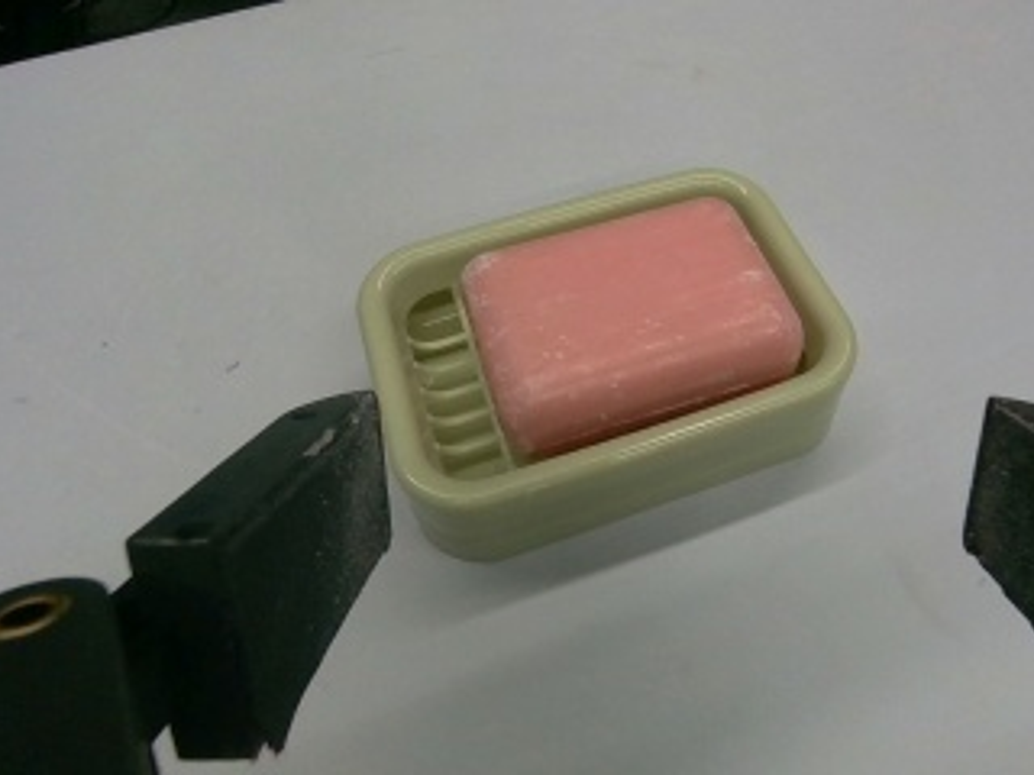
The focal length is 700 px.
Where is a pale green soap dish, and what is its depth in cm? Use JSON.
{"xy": [499, 505], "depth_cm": 16.2}
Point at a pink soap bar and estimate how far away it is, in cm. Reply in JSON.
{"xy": [634, 314], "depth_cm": 17.0}
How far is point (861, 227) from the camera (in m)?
0.244
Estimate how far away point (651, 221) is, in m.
0.184
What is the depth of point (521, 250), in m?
0.179
